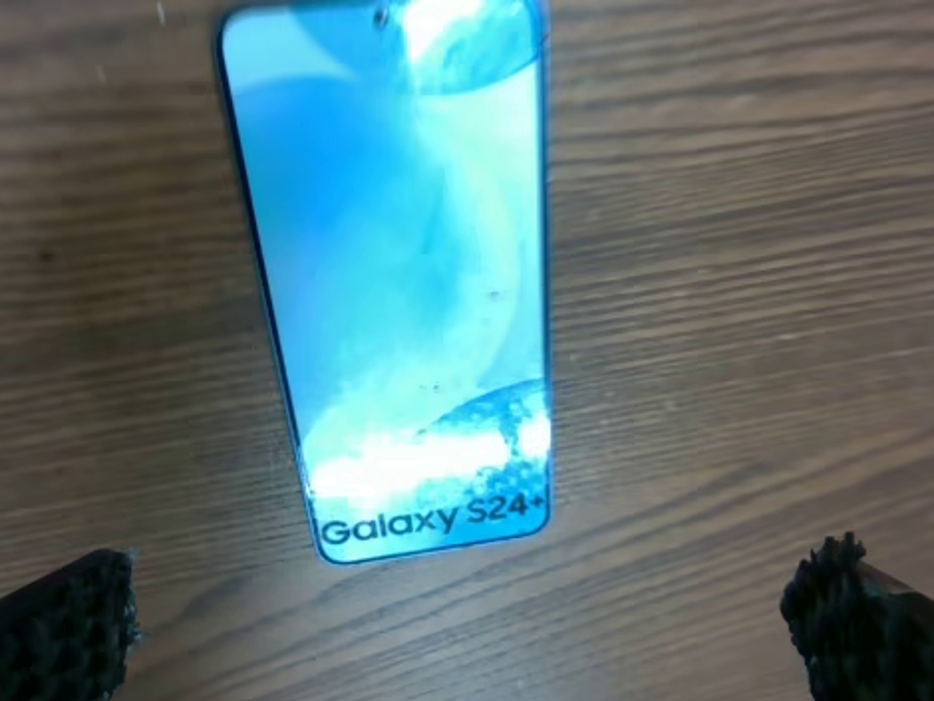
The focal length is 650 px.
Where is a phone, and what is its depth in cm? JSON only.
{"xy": [384, 92], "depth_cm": 15.0}
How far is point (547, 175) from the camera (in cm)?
16.7
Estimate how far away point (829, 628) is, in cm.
8.7
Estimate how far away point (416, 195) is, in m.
0.160
